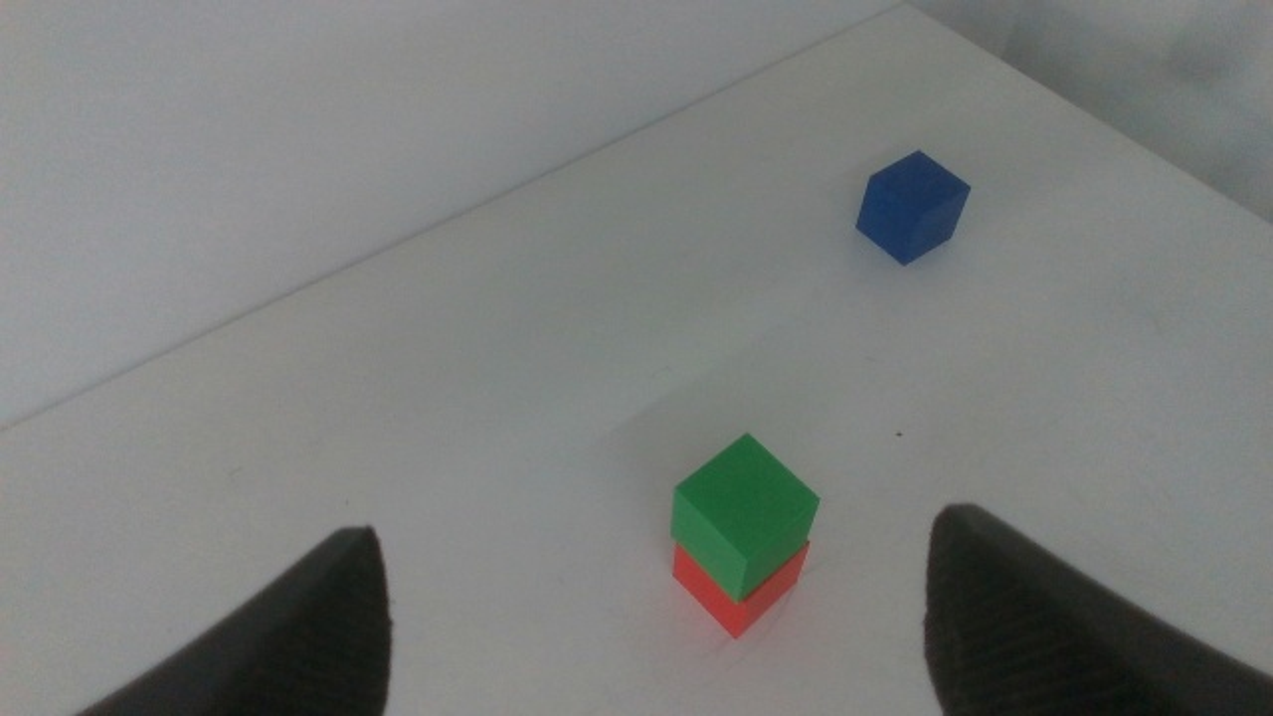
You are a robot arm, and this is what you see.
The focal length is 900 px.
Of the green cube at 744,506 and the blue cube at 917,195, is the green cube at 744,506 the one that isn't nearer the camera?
no
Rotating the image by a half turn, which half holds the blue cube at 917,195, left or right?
left
